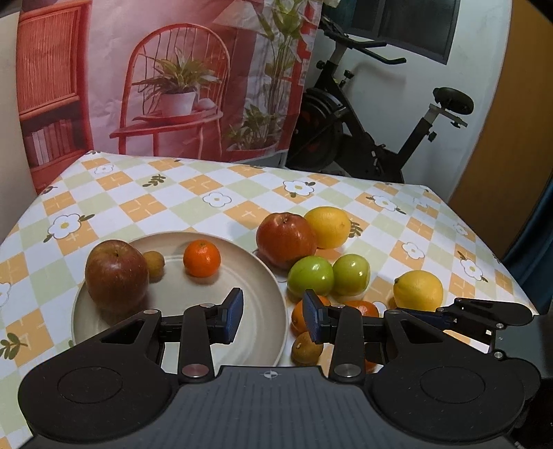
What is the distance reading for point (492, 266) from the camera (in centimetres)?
38.1

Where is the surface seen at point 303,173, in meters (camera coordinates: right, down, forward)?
(0.066, -0.124, 0.525)

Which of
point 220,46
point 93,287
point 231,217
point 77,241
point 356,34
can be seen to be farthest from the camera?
point 356,34

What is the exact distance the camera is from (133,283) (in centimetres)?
19.3

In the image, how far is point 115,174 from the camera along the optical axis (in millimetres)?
402

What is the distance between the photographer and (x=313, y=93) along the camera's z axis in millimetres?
1257

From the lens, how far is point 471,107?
2.470 feet

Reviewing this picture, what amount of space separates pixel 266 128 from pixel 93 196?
0.988 metres

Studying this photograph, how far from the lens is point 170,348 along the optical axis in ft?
0.636

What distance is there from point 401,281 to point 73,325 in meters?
0.328

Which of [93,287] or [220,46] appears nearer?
[93,287]

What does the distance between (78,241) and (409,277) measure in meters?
0.402

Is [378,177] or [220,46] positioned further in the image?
[378,177]

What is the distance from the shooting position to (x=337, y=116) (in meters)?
1.214

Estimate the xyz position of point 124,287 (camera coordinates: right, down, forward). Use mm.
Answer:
(-121, 45, 186)

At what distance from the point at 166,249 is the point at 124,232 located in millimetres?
80

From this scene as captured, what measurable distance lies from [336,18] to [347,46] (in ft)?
2.080

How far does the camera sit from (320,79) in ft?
3.983

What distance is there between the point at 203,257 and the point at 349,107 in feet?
4.135

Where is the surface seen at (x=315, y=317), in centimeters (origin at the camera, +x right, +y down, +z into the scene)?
(2.0, 3.8, 11.1)

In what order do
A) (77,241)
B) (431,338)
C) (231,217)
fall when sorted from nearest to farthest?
(431,338) < (77,241) < (231,217)

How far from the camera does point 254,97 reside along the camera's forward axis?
3.329 ft

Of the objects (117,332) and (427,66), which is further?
(427,66)
